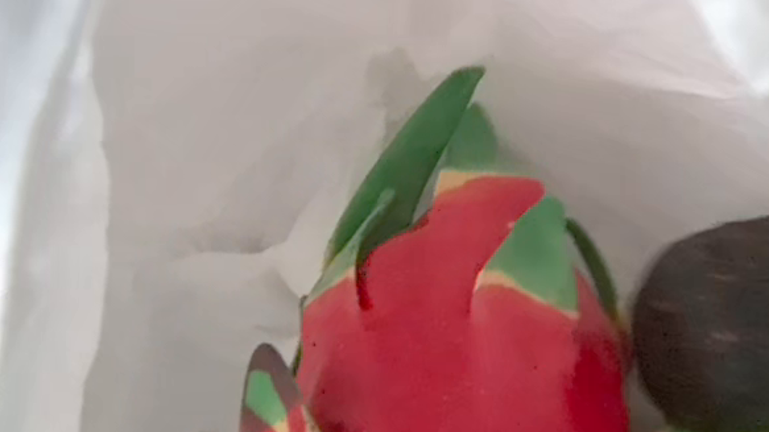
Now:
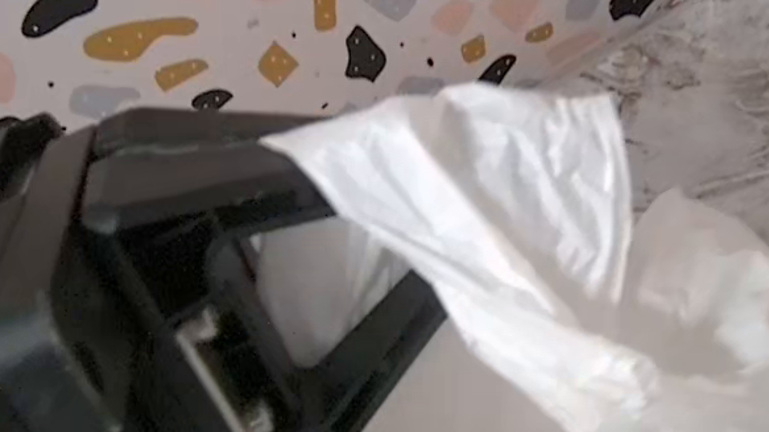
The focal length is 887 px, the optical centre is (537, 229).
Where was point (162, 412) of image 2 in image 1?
moved
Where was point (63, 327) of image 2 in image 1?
moved
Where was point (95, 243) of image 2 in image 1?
moved
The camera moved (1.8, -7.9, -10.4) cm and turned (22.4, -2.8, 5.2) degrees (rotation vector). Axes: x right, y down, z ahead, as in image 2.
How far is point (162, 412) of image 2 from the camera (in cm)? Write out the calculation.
In image 1: it moved, so can't triangulate
Depth ≈ 14.3 cm
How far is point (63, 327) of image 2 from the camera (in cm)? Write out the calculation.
In image 1: it moved, so can't triangulate
Depth ≈ 11.1 cm
